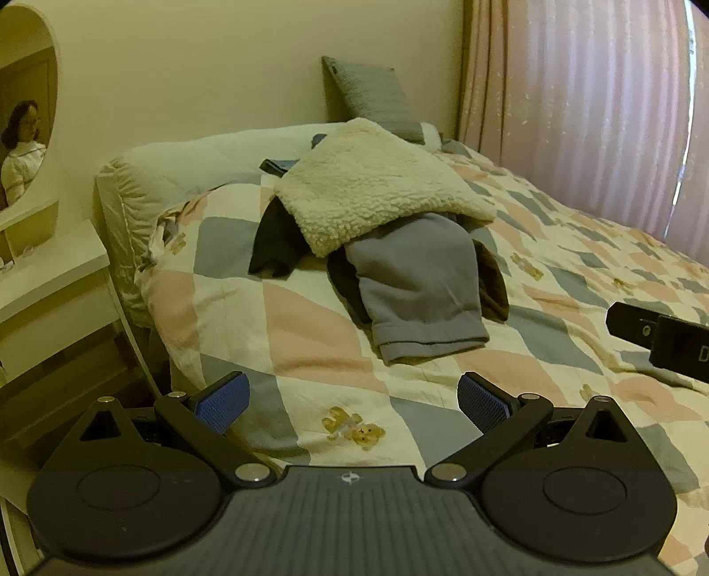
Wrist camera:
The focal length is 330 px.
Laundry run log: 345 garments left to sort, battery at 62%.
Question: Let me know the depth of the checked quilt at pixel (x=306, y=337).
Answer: 0.418 metres

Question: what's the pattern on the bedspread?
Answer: It has peach, grey and cream check patches with small yellowish flower motifs.

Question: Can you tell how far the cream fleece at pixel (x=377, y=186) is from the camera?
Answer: 0.476 metres

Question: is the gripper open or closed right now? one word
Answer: Open

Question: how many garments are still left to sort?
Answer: 345 garments

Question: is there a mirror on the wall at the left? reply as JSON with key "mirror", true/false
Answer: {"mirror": true}

